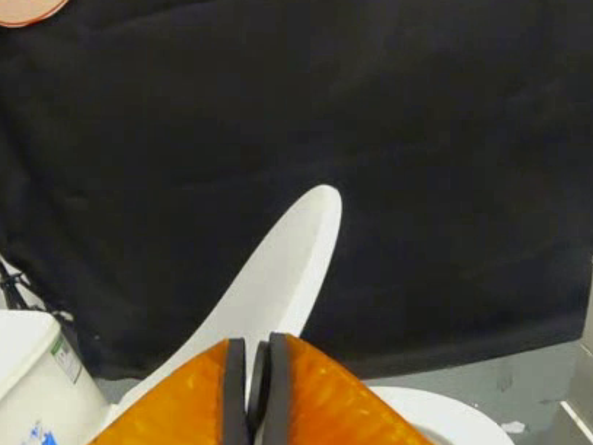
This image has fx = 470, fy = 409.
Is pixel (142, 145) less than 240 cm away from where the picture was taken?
Yes
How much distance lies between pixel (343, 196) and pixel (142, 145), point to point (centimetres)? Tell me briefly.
Just about 45.1 cm.
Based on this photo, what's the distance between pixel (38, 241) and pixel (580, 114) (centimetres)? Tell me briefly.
Roughly 142.4 cm in a straight line.
